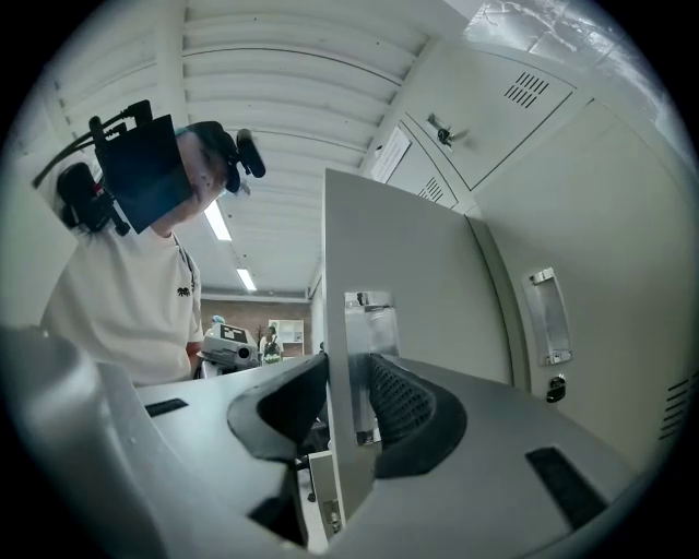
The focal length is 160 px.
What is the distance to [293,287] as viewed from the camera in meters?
4.827

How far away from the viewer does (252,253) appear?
9.619 feet

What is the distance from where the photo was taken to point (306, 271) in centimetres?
391.1

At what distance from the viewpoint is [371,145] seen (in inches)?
53.03

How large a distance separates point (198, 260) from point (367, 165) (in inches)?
144.54

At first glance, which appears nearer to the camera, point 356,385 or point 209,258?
point 356,385

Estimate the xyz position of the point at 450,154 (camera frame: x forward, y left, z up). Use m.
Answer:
(0.261, -0.209, 0.256)

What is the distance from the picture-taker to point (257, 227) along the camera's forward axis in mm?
2307

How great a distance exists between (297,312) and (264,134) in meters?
4.485

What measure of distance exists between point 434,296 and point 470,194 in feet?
0.769

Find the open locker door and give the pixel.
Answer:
[406, 274]

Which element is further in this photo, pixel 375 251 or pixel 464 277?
pixel 464 277

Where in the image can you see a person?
(121, 300)

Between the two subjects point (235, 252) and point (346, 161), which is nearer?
point (346, 161)

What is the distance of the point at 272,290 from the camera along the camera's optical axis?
4.751m

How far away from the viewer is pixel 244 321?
4199 millimetres

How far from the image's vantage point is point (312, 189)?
1.836 meters

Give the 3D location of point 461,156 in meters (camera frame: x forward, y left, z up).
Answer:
(0.238, -0.216, 0.235)

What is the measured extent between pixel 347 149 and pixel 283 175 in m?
0.757
